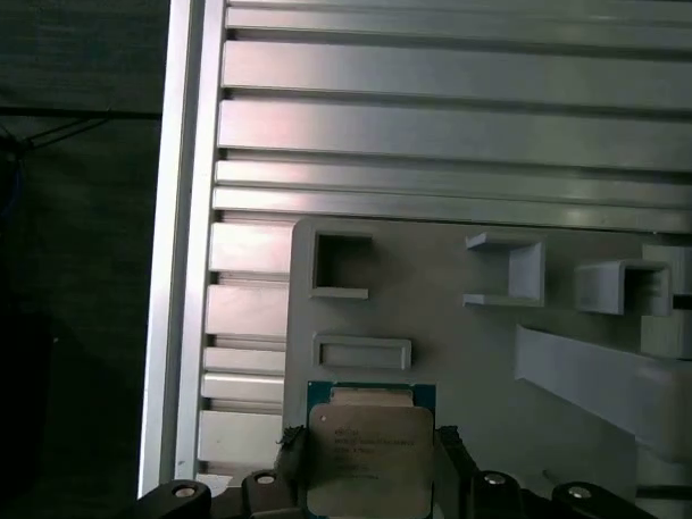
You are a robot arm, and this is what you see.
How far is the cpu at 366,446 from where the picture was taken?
It's about 150 millimetres away.

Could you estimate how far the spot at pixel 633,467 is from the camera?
Somewhere near 273 millimetres.

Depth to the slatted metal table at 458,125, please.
I'd say 289 millimetres.

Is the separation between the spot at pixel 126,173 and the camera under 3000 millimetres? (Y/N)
Y

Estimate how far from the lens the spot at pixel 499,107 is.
The spot at pixel 499,107 sits about 292 millimetres away.

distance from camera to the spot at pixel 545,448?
273 millimetres from the camera.

